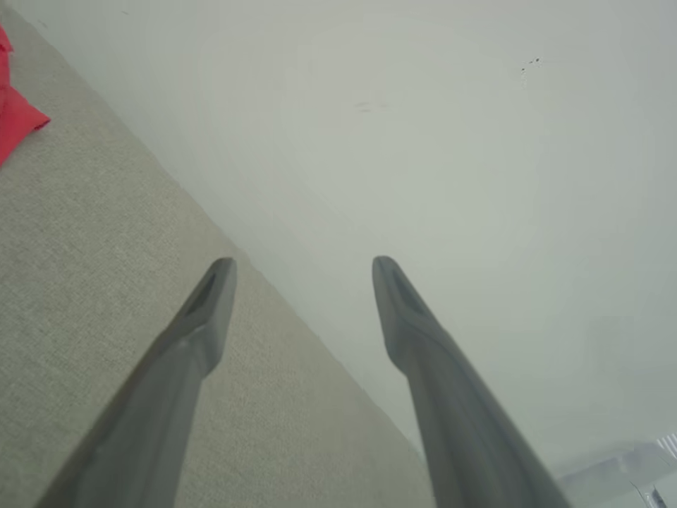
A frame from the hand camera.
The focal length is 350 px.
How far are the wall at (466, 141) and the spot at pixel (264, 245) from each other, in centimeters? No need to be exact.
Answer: 41 cm
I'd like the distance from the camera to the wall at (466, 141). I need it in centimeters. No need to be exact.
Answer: 60 cm
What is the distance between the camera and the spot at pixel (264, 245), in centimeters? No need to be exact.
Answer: 65 cm
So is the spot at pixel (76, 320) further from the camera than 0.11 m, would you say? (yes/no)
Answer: Yes
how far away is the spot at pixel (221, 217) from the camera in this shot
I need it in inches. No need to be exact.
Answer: 24 in
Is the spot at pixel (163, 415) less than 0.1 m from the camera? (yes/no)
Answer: Yes
